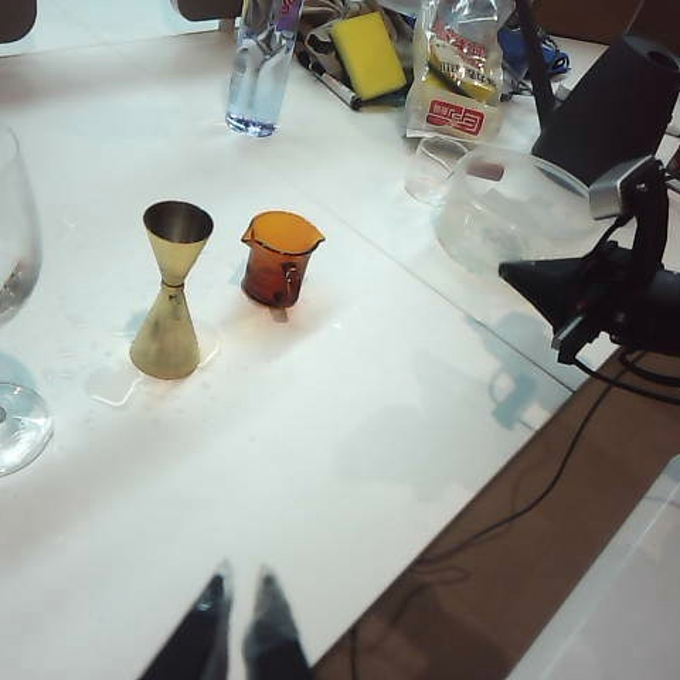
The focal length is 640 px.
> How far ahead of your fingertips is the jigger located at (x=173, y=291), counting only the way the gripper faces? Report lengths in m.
Approximately 0.332 meters.
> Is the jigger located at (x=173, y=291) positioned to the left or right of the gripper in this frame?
It's left for the jigger located at (x=173, y=291).
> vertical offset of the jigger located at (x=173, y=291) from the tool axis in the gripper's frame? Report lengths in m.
It's 0.102 meters down in the gripper's frame.
